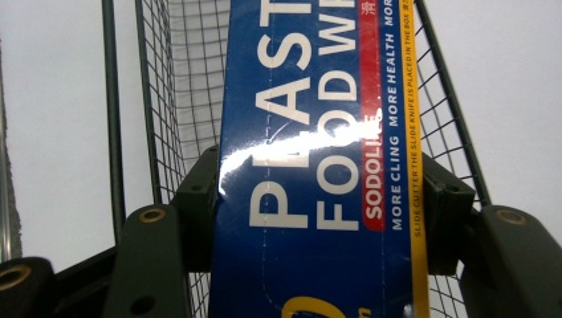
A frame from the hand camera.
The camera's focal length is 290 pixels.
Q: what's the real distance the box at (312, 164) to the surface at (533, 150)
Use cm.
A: approximately 24.0 cm
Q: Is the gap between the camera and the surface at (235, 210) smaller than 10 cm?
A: yes
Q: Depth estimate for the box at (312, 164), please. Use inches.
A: approximately 2.9 in
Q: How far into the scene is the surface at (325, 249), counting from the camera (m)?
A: approximately 0.068 m
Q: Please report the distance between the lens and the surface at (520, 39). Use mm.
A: approximately 240 mm
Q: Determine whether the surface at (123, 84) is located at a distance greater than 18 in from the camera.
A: no
